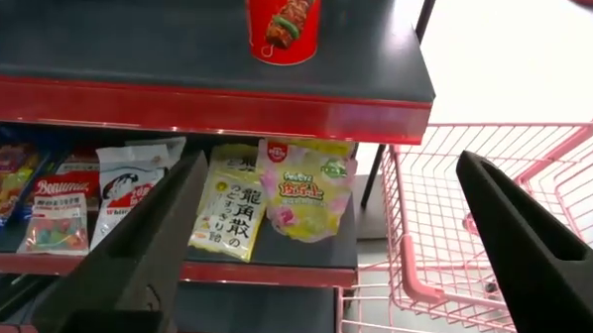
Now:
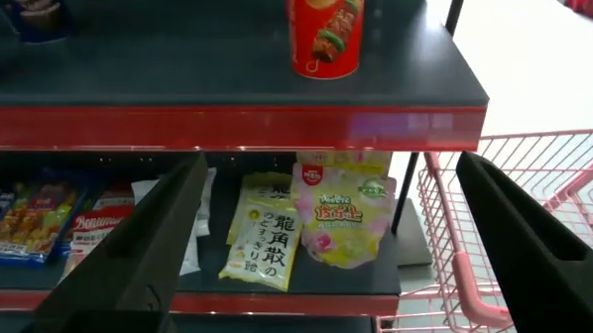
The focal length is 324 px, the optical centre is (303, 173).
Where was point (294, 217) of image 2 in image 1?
[260, 191]
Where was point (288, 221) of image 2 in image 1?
[254, 194]
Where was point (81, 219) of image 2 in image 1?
[43, 184]
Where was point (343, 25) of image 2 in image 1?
[297, 12]
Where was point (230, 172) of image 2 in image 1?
[199, 142]
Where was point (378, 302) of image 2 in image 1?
[335, 275]
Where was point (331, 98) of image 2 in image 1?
[283, 86]
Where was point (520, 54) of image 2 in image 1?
[504, 34]
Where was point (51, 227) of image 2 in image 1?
[10, 190]
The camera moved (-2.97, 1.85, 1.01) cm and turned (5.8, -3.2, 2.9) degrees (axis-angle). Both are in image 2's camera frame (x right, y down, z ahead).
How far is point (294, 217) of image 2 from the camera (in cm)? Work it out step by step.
Same point in image 1: (260, 191)
Lens distortion: small
Without the rotation = (260, 191) rotated by (-5.8, 3.2, -2.9) degrees = (280, 226)
Shift in x = 280 - 294 = -14 px
Pixels from centre = 280 - 303 = -23 px
Depth = (focal length * move right - pixels from centre * move ahead) / shift = (324 * (-2.97) - (-23) * 1.01) / (-14) = (-962.28 - (-23.23)) / (-14) = -939.05 / (-14) = 67.1 cm
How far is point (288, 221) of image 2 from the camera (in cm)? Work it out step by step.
Same point in image 1: (254, 194)
Lens distortion: small
Without the rotation = (254, 194) rotated by (-5.8, 3.2, -2.9) degrees = (274, 229)
Shift in x = 274 - 288 = -14 px
Pixels from centre = 274 - 303 = -29 px
Depth = (focal length * move right - pixels from centre * move ahead) / shift = (324 * (-2.97) - (-29) * 1.01) / (-14) = (-962.28 - (-29.29)) / (-14) = -932.99 / (-14) = 66.6 cm
